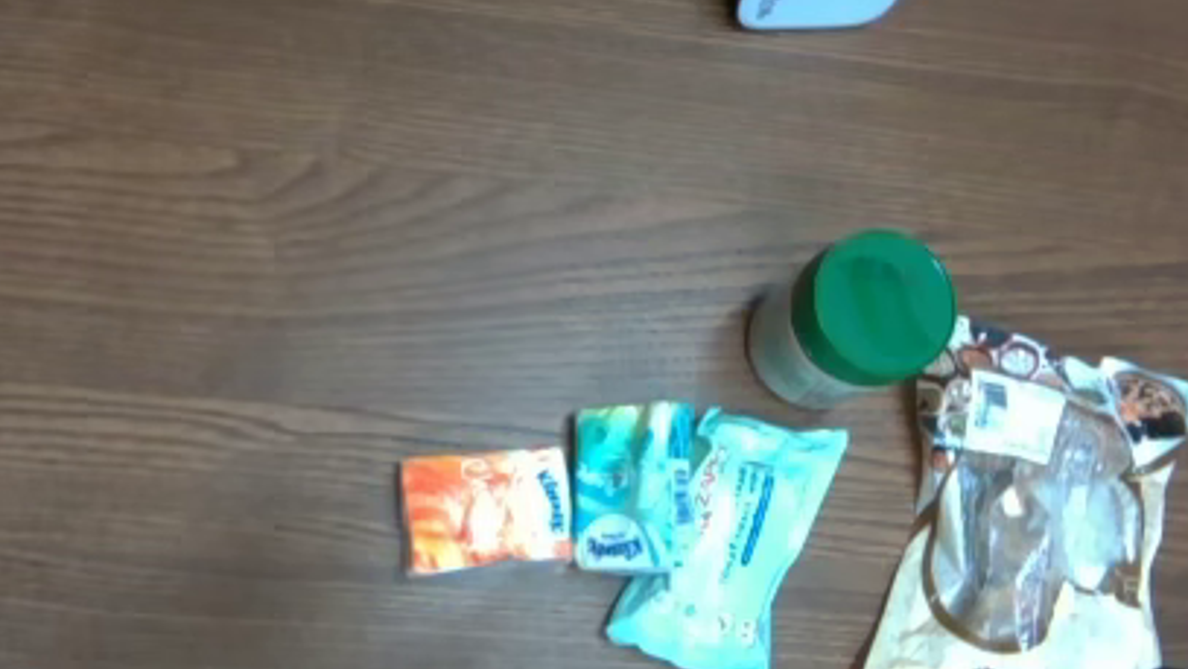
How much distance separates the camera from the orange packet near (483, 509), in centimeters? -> Roughly 41.6 cm from the viewpoint.
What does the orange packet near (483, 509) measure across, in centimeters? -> My estimate is 4.9 cm.
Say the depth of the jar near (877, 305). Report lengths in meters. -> 0.403 m from the camera.
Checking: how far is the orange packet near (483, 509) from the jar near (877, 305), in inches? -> Straight line: 7.5 in.
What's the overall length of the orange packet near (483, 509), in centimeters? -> Looks like 7.2 cm.
